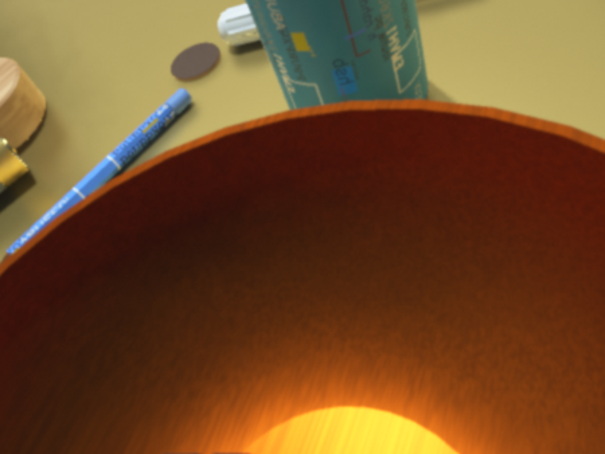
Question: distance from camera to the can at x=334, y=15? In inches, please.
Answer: 7.0

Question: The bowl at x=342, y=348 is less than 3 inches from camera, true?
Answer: No.

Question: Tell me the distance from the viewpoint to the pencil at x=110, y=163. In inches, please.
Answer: 9.9

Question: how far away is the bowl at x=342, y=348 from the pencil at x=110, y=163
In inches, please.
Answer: 5.5

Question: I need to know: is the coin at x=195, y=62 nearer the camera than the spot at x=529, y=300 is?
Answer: No.

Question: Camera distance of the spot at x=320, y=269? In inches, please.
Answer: 6.6

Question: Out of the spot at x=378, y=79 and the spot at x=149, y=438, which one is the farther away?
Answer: spot at x=378, y=79

